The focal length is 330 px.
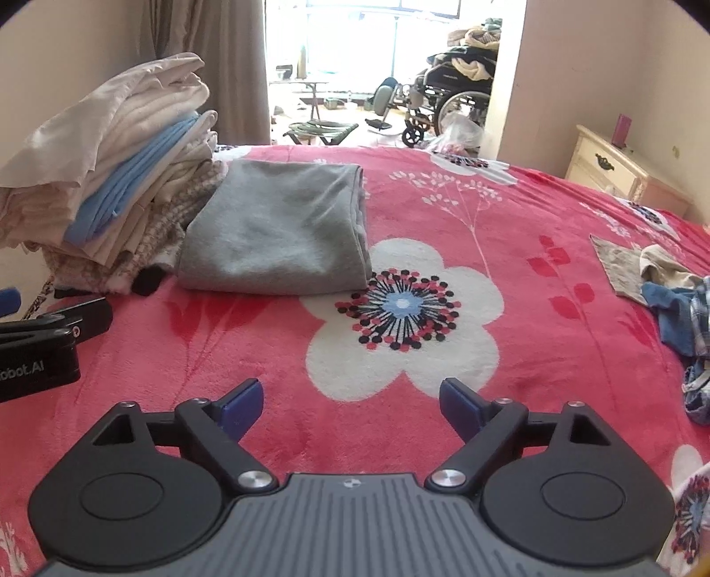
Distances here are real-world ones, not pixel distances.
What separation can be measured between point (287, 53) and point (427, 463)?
7.085 feet

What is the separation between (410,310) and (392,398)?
0.112 m

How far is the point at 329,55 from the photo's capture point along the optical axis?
2396 millimetres

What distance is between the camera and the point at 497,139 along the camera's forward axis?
1432 mm

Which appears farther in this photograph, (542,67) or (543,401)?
(542,67)

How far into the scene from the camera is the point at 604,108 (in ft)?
3.562

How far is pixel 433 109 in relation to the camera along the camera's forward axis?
5.898 feet

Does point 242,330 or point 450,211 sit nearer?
point 242,330

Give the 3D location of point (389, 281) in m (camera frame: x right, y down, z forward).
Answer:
(0.045, -0.029, 0.395)

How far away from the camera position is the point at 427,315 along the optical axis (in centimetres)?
35.4

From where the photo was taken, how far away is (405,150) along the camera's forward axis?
0.675m

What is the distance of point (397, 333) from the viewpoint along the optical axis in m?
0.336

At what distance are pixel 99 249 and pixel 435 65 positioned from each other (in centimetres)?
201.0

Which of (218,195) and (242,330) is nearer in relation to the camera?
(242,330)

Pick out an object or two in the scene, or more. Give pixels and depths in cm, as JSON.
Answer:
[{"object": "wheelchair", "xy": [448, 102], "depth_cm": 165.1}, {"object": "nightstand", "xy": [617, 168], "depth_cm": 93.7}]

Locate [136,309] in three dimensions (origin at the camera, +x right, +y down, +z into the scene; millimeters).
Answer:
(-261, 4, 342)

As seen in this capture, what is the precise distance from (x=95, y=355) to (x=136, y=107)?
0.290 metres

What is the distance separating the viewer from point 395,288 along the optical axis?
387 mm
